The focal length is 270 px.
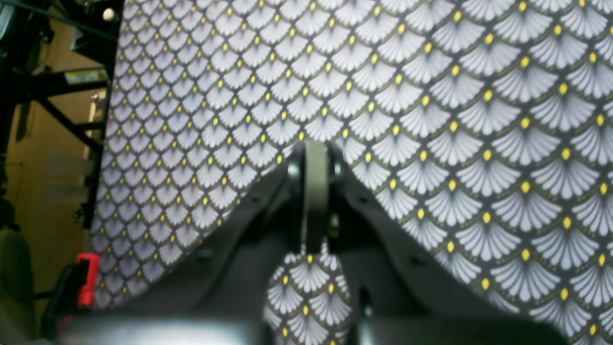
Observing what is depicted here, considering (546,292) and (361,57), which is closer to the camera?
(546,292)

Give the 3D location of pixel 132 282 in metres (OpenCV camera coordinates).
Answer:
(-0.188, 0.119, 0.288)

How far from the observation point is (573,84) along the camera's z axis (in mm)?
158

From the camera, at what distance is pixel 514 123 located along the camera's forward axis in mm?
168

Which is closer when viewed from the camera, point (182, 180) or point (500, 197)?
point (500, 197)

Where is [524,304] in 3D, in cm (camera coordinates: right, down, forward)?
(12.8, 7.7, 15.2)

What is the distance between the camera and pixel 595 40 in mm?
156

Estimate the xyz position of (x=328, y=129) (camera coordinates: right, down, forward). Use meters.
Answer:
(0.018, -0.036, 0.222)

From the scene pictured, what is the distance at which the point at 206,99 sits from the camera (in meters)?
0.28

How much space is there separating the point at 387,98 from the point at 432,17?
0.07m

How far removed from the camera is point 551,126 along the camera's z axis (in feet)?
0.52

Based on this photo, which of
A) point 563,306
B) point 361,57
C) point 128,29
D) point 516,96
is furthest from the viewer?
point 128,29

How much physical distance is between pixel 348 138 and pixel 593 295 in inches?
6.77

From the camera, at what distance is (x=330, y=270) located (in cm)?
20.2

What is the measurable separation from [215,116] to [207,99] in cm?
2.4

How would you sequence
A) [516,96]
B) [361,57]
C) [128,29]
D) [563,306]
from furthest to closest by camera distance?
1. [128,29]
2. [361,57]
3. [516,96]
4. [563,306]

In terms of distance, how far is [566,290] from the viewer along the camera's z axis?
14.5cm

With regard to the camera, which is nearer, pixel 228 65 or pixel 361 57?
pixel 361 57

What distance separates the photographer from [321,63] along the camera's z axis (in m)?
0.23

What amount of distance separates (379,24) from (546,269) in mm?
204

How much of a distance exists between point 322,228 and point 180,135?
25.0cm

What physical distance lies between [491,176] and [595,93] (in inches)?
2.88

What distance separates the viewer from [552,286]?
14.8cm
